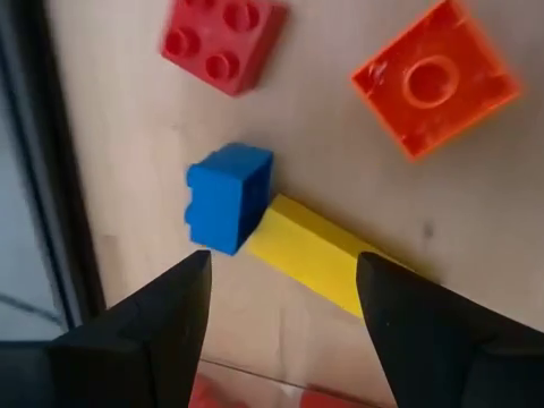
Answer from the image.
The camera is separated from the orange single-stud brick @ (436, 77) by 9.8 cm.
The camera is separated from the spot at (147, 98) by 15.2 cm.
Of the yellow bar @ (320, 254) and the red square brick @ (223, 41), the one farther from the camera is the yellow bar.
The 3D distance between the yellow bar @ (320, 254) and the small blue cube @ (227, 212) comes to 3.9 cm.
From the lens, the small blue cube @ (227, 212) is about 12.4 cm away.
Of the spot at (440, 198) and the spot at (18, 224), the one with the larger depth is the spot at (18, 224).
